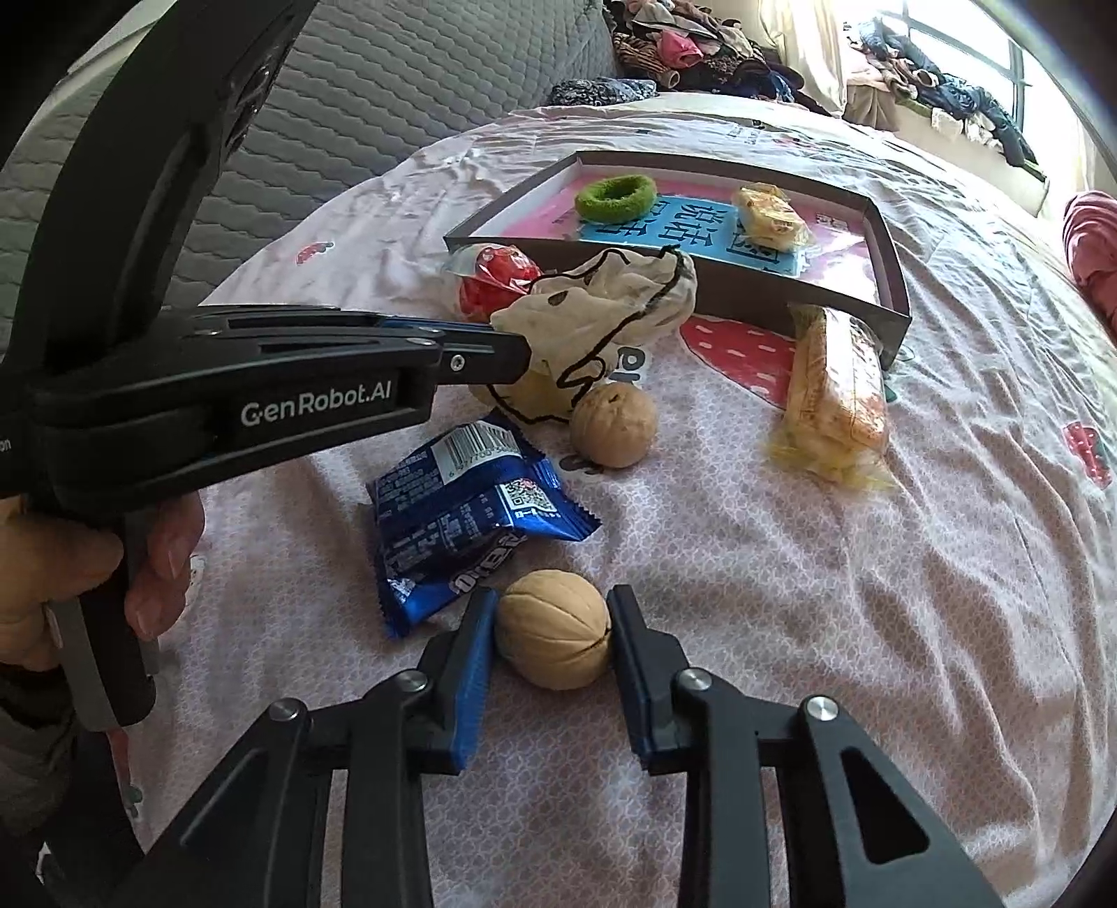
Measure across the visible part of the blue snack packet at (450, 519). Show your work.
Physical size ≈ 7.0 cm
Edge pixels: (375, 560), (552, 465)
Apparent size = sqrt((552 - 375)^2 + (560 - 465)^2) = 201 px
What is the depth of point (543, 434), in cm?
17.2
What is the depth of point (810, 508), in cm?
13.0
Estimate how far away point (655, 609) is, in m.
0.122
